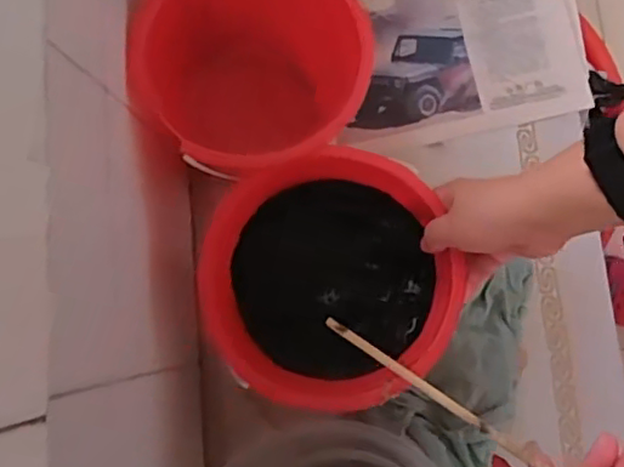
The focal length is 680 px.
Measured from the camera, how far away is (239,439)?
62.3 cm

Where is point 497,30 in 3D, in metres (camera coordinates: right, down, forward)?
(0.191, -0.209, 0.678)

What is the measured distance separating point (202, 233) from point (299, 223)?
0.129 metres

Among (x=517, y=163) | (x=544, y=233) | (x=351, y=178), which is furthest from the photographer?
(x=517, y=163)

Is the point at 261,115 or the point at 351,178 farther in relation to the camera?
the point at 261,115

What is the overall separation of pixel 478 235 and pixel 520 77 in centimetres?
28.0

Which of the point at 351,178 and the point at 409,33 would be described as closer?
the point at 351,178

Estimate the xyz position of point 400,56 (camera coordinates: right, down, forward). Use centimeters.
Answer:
(9.1, -18.3, 68.4)

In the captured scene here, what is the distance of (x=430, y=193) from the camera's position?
0.514m

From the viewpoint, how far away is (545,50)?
672 mm

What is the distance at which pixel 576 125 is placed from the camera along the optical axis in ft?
2.180

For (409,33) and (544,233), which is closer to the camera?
(544,233)

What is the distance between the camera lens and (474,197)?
47.2cm

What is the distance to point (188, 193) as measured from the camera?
25.50 inches

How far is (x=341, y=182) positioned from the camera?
0.570 m

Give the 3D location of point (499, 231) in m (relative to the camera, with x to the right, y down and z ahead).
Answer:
(0.125, -0.002, 0.449)

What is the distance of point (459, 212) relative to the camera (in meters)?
0.479

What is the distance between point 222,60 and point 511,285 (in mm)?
358

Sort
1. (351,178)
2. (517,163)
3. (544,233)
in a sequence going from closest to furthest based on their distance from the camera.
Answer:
(544,233) < (351,178) < (517,163)

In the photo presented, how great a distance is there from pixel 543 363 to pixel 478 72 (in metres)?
0.291

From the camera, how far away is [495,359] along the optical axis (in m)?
0.619

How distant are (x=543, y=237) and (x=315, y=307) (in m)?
0.200

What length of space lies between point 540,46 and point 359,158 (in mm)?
280
